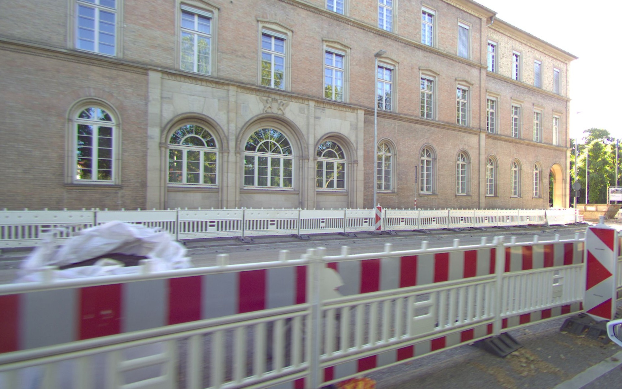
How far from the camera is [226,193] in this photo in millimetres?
12928

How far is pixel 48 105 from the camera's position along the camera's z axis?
10.2m

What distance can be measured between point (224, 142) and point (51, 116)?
217 inches

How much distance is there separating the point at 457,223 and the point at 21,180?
18288 mm

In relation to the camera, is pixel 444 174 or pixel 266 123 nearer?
pixel 266 123

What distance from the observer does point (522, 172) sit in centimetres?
2467

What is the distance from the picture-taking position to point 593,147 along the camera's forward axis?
46.4 metres

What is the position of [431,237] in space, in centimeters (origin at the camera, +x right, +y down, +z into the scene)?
(515, 169, 1393)

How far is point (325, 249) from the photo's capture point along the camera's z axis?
9760 millimetres

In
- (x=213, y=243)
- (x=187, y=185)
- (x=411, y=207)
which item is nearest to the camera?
(x=213, y=243)

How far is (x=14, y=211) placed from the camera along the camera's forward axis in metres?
8.26

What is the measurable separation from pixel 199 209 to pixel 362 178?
8.74 m

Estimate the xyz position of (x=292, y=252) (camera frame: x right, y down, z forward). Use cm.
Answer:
(-59, 153, 910)

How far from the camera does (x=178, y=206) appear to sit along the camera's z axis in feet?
33.5

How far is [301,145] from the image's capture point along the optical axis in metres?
14.8

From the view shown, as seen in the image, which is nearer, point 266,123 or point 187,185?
point 187,185

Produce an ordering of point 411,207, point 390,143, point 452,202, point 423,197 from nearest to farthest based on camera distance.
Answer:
point 411,207 → point 390,143 → point 423,197 → point 452,202

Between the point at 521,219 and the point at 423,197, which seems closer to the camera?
the point at 423,197

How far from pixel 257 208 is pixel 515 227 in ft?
51.3

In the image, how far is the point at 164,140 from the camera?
12023 mm

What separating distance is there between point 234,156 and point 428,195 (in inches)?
461

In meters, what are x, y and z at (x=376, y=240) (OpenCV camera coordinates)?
(2.53, 1.65, 12.68)

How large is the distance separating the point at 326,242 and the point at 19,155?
10071 mm
